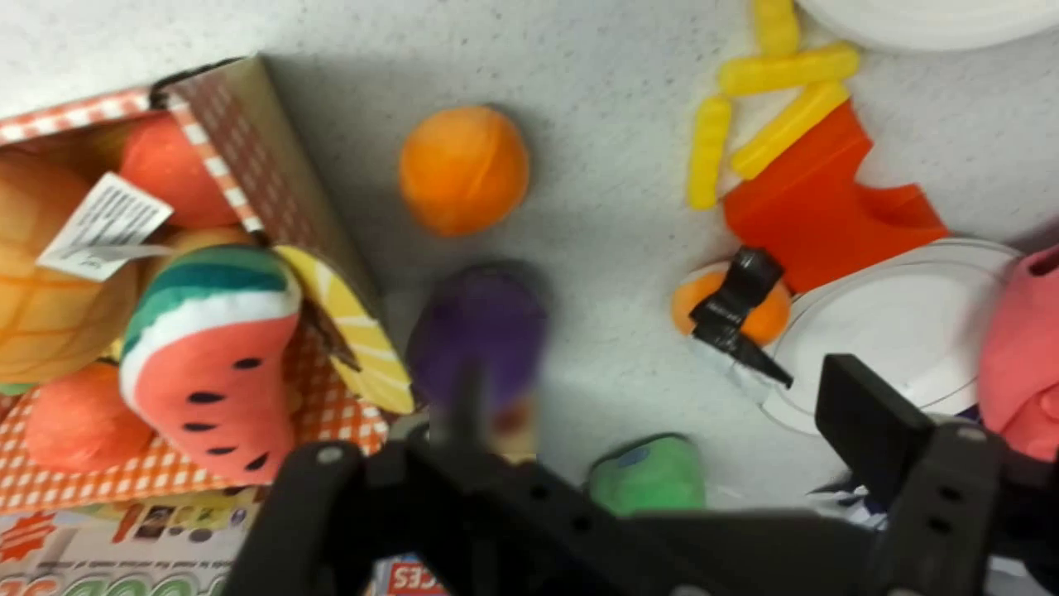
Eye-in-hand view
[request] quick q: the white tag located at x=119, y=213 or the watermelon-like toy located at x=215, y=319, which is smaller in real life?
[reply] white tag
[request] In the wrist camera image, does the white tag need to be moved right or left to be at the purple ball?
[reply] right
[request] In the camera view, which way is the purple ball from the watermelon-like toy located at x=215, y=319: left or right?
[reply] right
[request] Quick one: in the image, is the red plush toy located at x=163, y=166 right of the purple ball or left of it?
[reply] left
